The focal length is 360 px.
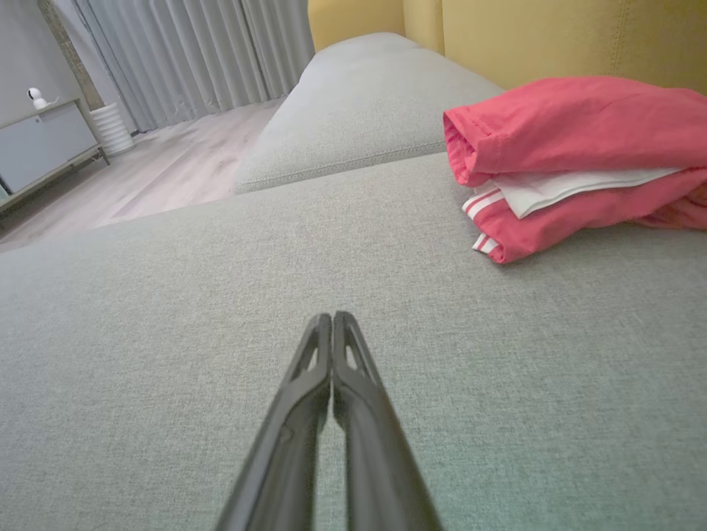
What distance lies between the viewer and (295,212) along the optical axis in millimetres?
357

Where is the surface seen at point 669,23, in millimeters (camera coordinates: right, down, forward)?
(381, -292, 461)

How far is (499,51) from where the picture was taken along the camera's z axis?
0.84m

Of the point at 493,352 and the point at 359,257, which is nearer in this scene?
the point at 493,352

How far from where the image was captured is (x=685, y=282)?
0.21 metres

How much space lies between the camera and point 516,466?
0.15 m

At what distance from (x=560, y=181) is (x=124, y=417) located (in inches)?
11.60

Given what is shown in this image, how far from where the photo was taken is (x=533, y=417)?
0.16m

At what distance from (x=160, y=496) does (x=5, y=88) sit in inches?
131.31

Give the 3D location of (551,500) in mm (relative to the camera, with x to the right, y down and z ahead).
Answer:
(77, 91, 137)

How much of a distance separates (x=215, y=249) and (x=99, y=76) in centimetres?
410.5

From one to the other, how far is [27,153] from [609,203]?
287.1 cm

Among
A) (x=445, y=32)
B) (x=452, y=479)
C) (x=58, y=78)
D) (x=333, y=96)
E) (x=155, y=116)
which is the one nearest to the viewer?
(x=452, y=479)

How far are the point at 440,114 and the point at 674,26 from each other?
0.30m

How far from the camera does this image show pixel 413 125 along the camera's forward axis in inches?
24.79

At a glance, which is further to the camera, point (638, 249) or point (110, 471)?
point (638, 249)

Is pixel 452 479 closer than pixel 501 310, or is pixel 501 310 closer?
pixel 452 479

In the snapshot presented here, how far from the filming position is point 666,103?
0.23 meters

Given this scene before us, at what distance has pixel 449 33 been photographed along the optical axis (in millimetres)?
1323

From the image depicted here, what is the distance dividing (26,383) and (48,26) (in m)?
3.78

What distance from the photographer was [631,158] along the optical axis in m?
0.22

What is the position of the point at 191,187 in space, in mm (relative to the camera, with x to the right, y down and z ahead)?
(-822, -393, 1814)

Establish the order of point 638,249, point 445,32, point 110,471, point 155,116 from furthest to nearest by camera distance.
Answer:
1. point 155,116
2. point 445,32
3. point 638,249
4. point 110,471
